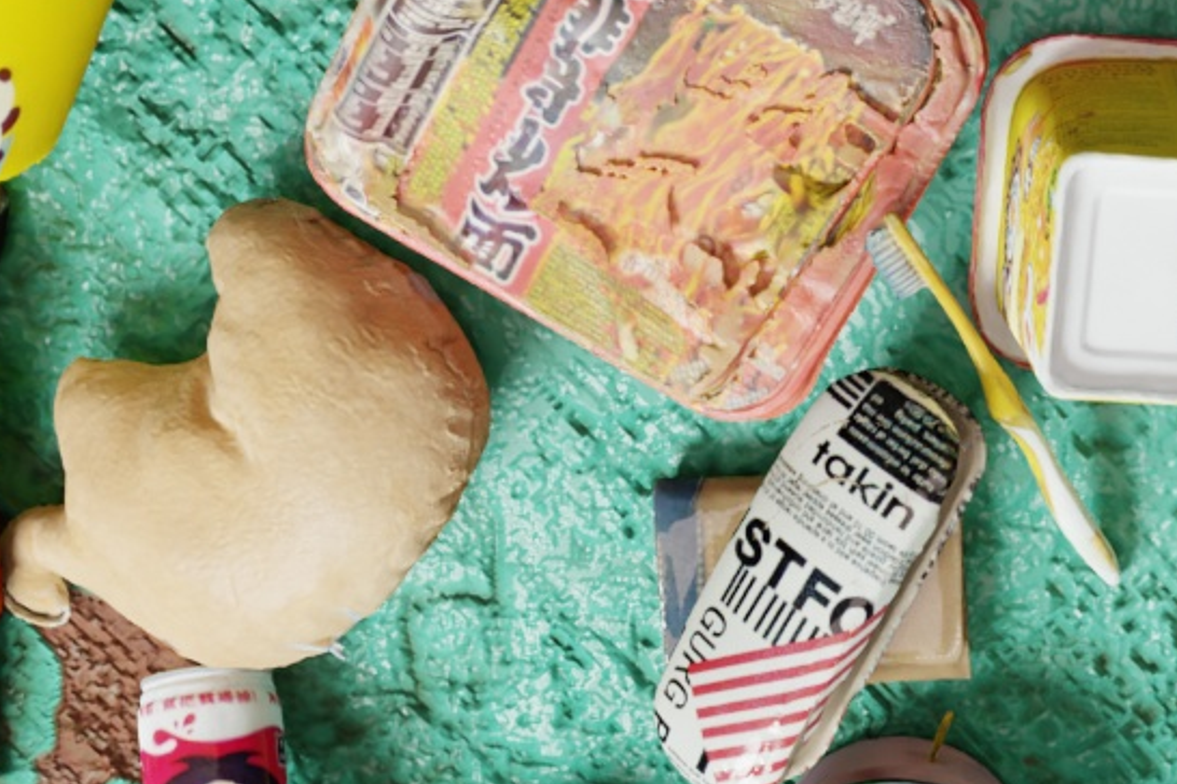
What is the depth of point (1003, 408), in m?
0.68
